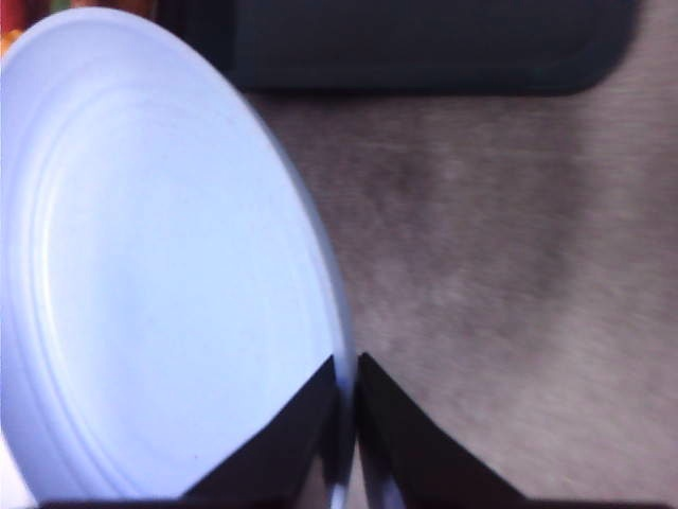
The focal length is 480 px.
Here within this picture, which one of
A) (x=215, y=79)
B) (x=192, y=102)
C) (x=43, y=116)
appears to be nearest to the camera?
(x=215, y=79)

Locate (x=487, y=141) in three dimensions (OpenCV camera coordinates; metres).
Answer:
(0.060, -0.048, 0.205)

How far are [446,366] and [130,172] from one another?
0.149 metres

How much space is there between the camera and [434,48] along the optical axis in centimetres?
21.5

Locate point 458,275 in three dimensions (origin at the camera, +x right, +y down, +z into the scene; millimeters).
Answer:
(48, 10, 210)

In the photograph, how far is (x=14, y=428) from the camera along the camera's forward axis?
200mm

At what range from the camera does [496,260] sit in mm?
202

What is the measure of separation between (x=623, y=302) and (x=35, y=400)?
24.2 centimetres

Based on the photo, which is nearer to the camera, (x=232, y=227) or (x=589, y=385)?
(x=232, y=227)

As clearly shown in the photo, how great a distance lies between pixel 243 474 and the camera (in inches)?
2.77

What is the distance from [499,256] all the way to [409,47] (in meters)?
0.104

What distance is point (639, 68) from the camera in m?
0.178

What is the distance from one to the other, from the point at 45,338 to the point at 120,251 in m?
0.065

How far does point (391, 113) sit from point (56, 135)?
0.140 m

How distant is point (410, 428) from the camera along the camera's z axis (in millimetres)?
84

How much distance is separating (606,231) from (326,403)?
0.139 meters

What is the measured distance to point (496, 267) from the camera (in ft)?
0.661

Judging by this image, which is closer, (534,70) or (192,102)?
(192,102)

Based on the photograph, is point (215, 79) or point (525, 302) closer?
point (215, 79)

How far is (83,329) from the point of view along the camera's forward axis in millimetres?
205

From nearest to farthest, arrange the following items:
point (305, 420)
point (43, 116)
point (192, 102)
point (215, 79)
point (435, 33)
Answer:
point (305, 420) < point (215, 79) < point (192, 102) < point (43, 116) < point (435, 33)

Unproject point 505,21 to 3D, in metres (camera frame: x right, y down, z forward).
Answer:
(0.065, -0.096, 0.199)

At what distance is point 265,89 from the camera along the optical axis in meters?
0.259
